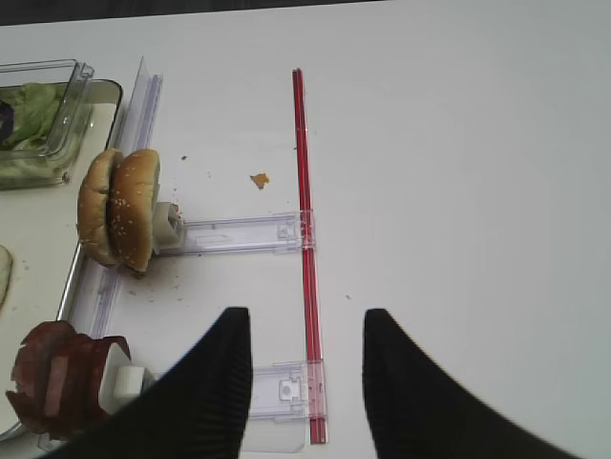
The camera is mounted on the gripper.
* **the crumb at (x=259, y=179) z-depth (cm):** 43.7
* **the spot at (x=103, y=289) z-depth (cm):** 37.8
* **the spot at (x=125, y=285) observed depth (cm):** 37.8
* **distance the crumb at (x=259, y=179) to the spot at (x=125, y=285) (cm):** 14.8
